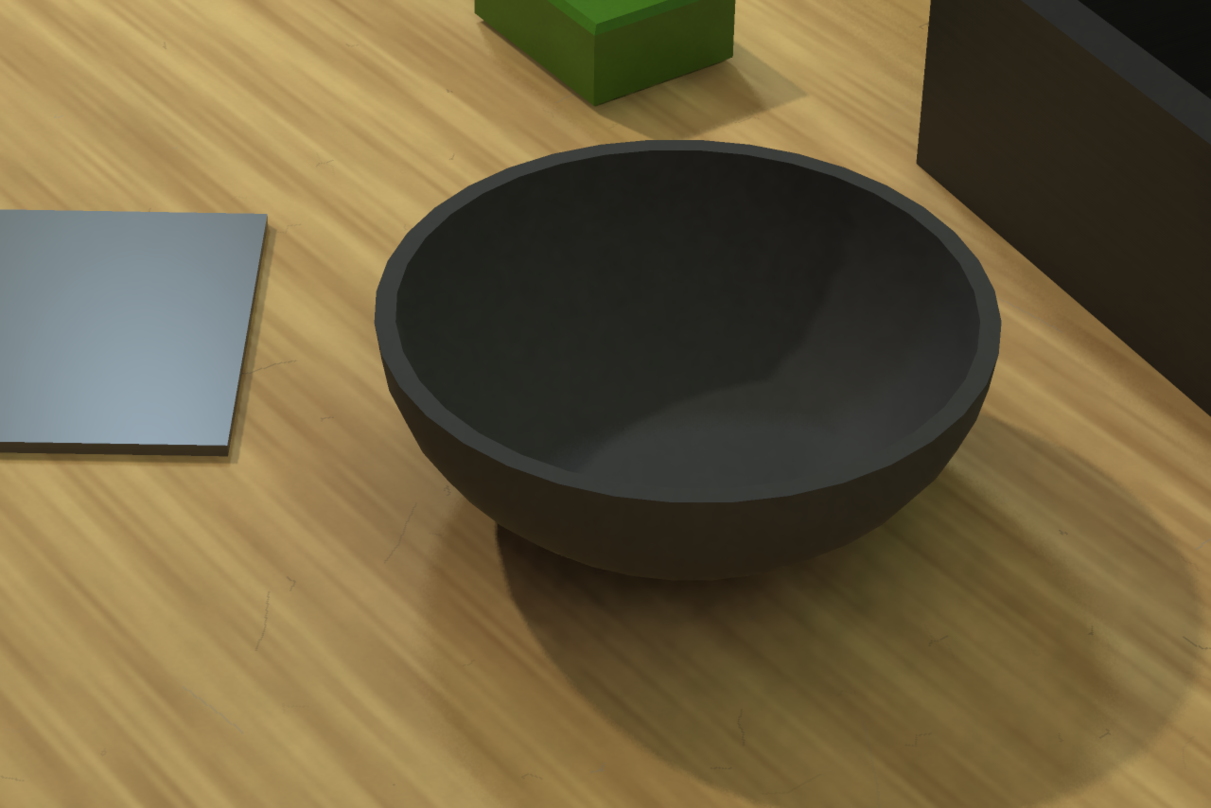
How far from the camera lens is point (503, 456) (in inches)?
16.07

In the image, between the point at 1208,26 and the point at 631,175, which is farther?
the point at 1208,26

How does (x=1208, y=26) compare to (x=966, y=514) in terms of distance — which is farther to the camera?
(x=1208, y=26)

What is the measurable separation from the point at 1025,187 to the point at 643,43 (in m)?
0.08

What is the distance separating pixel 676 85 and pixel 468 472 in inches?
5.85

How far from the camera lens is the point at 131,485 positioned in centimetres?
45.2

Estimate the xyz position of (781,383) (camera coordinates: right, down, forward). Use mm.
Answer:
(27, -3, 467)

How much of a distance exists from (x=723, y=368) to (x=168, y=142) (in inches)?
4.54

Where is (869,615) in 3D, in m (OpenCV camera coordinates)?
(0.037, 0.030, 0.431)

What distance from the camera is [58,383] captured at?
1.535ft

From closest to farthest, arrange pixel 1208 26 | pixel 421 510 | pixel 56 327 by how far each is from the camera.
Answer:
pixel 421 510 → pixel 56 327 → pixel 1208 26

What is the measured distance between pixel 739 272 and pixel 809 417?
0.03m

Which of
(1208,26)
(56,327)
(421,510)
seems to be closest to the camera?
(421,510)

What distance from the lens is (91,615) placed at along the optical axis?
0.43 meters

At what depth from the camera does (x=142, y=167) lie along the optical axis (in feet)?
1.71

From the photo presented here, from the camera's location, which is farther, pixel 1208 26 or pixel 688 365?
pixel 1208 26

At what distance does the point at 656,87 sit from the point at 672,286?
0.257 ft

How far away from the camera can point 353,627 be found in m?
0.43

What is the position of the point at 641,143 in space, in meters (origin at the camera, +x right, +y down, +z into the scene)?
(0.006, -0.040, 0.471)

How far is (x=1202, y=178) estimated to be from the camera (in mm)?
453

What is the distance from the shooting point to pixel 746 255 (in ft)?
1.55

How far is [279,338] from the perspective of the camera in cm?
48.2

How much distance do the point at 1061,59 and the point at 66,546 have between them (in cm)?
16.9
